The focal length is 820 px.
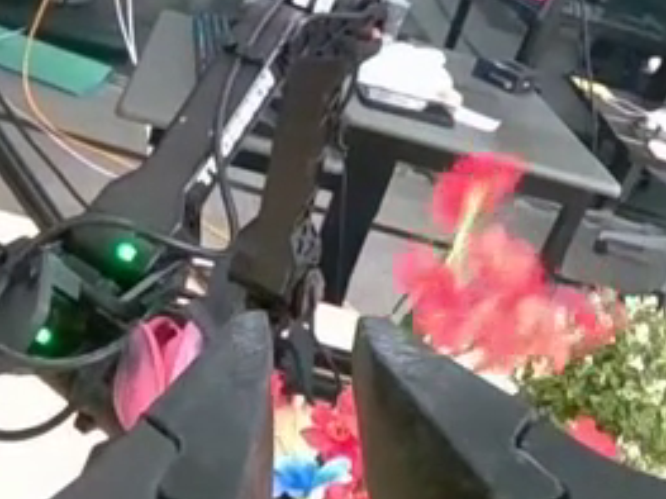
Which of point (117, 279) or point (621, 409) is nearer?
point (117, 279)

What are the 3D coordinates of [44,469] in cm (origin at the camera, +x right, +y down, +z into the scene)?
(-23.5, 17.9, 65.3)

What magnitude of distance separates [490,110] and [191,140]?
3.276 ft

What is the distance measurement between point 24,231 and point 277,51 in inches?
20.01

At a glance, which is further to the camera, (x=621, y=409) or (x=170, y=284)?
(x=621, y=409)

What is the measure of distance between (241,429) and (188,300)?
43.2 centimetres

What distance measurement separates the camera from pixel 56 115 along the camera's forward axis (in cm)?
323.9

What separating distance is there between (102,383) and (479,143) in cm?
92.8

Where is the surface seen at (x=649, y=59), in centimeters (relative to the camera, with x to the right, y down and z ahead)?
(135.4, -82.5, 364.7)

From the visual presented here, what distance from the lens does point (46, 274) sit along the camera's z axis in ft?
1.43

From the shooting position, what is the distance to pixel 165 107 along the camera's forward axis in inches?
48.59

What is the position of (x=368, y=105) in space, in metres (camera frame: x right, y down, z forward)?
(0.052, -0.223, 1.264)

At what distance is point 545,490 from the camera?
0.212 ft

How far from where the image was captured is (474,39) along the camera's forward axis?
3220 mm

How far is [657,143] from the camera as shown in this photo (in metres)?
2.42

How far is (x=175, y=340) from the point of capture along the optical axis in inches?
18.46

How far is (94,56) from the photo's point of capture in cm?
364.8

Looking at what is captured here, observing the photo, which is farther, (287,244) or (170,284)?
(287,244)

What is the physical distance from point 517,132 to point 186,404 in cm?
137.8

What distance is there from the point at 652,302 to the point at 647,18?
3178mm

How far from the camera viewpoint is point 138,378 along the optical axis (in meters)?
0.46
